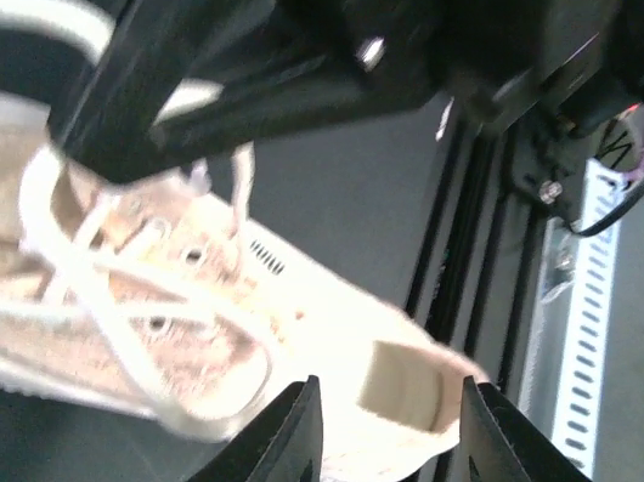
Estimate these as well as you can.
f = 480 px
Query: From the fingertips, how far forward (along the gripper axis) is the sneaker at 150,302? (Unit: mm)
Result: The remaining forward travel before the fingers are even with the sneaker at 150,302 is 61 millimeters.
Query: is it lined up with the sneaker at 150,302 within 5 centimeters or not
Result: No.
